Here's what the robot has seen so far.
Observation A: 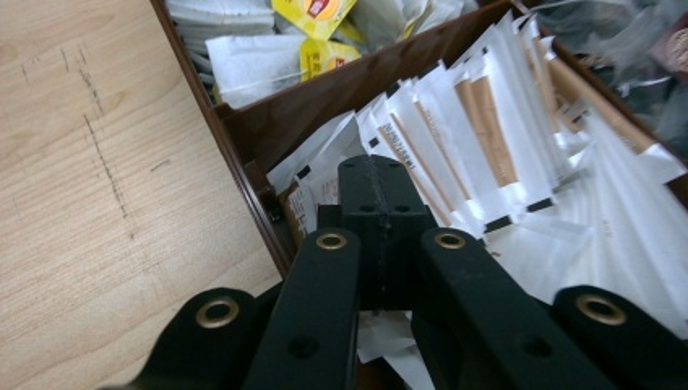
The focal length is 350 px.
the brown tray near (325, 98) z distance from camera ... 13.4 centimeters
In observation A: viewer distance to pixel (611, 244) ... 10.1 centimeters
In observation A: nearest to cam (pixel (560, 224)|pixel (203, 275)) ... Pixel (560, 224)
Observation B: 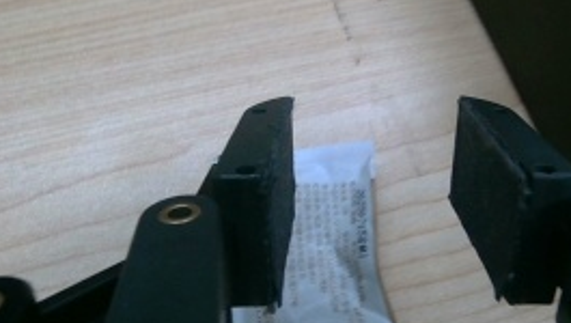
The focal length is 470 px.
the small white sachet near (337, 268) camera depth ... 13.2 centimeters
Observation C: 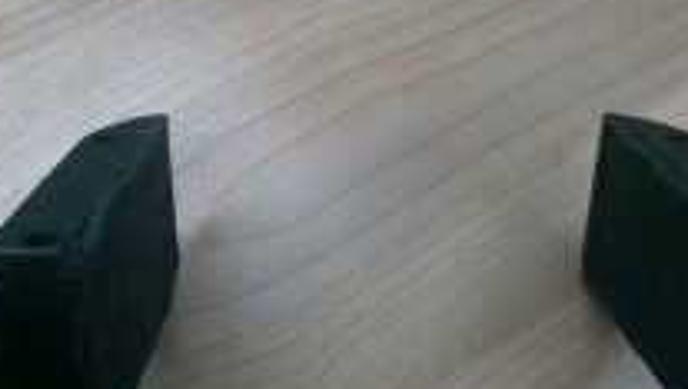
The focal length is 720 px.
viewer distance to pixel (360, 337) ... 10.1 centimeters
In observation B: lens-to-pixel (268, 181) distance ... 8.3 centimeters
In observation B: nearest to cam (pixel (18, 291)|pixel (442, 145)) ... Pixel (18, 291)
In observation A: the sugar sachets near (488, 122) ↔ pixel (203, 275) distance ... 12.6 centimeters
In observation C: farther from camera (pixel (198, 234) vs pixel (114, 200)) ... Pixel (198, 234)
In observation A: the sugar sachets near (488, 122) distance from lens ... 12.5 centimeters
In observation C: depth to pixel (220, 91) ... 11.8 centimeters
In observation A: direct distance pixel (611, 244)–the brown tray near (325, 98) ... 10.4 centimeters
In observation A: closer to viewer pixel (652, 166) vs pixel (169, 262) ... Pixel (652, 166)
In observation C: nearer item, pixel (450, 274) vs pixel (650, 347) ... Pixel (650, 347)
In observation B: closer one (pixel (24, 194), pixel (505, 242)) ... Pixel (505, 242)
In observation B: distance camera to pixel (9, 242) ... 14.2 centimeters
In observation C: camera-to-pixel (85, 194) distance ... 7.4 centimeters
